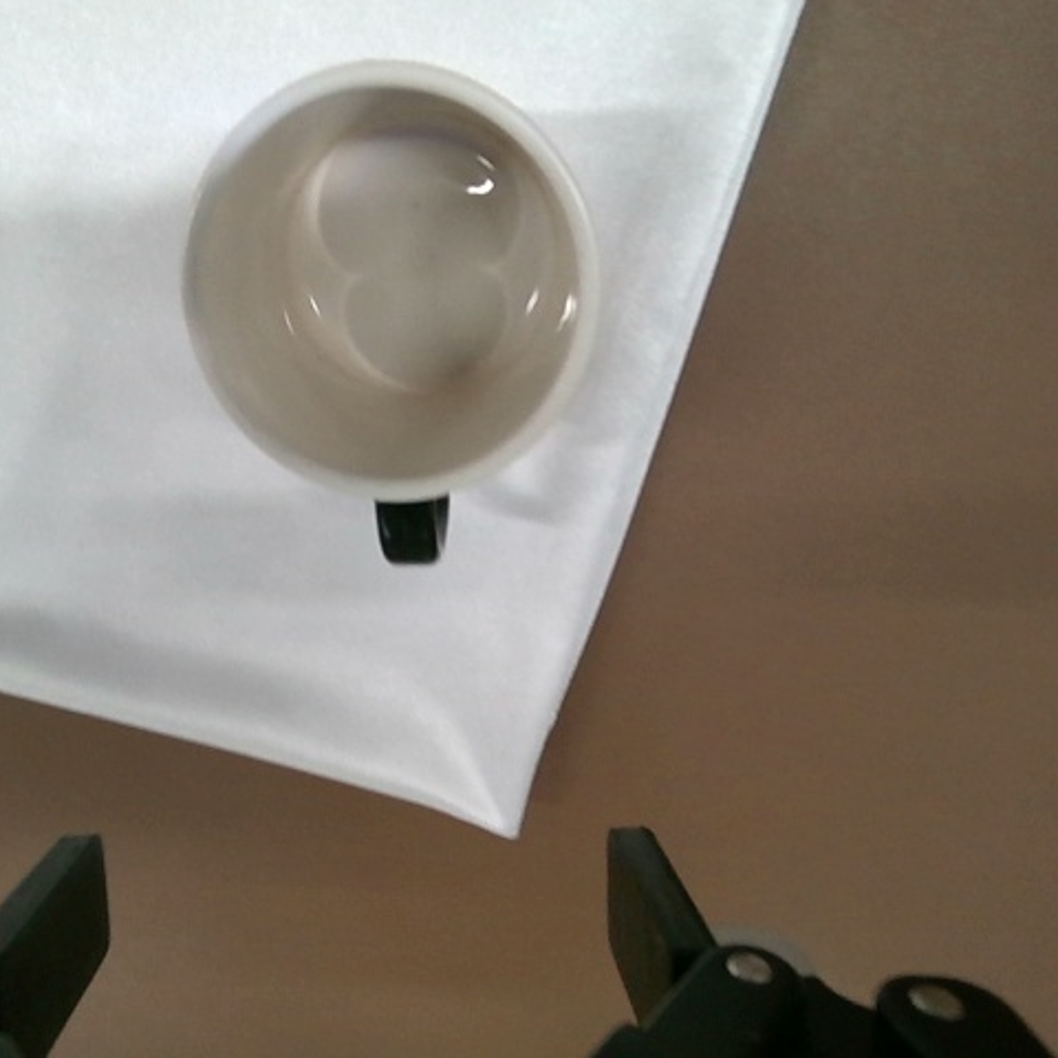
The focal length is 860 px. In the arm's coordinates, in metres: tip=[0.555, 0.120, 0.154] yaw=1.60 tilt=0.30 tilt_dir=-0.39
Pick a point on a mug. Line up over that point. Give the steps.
Mug: pixel (389, 272)
Spot straight below the gripper: (434, 538)
Error right in the picture: about -0.014 m
Error up in the picture: about 0.090 m
Picture right, in the arm's axes = (cos(yaw), sin(yaw)) = (cos(1.60), sin(1.60)) = (-0.029, 1.000)
Picture up, in the arm's axes = (-sin(yaw), cos(yaw)) = (-1.000, -0.029)
Move = error right * picture right + error up * picture up = -0.014 * (-0.029, 1.000) + 0.090 * (-1.000, -0.029) = (-0.090, -0.017) m
New position = tip + move = (0.555, 0.120) + (-0.090, -0.017) = (0.465, 0.103) m
Length of the move = sqrt((-0.090)^2 + (-0.017)^2) = 0.092 m
Lined up before moving (within 0.02 m)? 0.092 >= 0.02, so no
